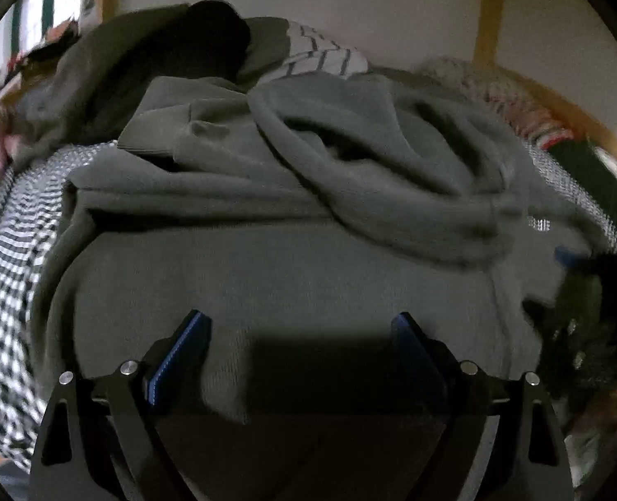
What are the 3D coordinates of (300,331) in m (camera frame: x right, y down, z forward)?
(-0.004, 0.041, 0.123)

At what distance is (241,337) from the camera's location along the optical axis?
0.393 feet

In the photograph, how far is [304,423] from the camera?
95 mm

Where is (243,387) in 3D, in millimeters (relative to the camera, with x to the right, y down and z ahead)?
(-30, 65, 104)

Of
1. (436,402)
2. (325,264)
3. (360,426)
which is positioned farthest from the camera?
(325,264)

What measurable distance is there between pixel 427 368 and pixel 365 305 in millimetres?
57

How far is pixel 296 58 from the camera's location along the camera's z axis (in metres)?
0.39

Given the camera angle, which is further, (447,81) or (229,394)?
(447,81)

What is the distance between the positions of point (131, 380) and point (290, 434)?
0.07 m

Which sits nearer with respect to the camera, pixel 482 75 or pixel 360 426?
pixel 360 426

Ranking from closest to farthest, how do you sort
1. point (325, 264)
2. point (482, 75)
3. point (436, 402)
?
1. point (436, 402)
2. point (325, 264)
3. point (482, 75)

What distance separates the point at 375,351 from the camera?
11.8cm

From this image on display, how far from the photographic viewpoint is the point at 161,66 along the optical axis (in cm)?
27.3

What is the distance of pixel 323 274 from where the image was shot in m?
0.14

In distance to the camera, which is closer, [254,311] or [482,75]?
[254,311]

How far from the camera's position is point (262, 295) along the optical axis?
5.26 inches

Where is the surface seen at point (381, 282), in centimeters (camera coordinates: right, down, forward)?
(4.1, 1.8, 13.9)

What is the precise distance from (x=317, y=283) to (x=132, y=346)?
0.370ft

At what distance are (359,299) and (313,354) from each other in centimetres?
3.8

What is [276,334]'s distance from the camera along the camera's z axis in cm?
12.2

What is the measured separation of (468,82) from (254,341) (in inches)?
45.12

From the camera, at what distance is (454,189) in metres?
0.14

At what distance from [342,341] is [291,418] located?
46 millimetres
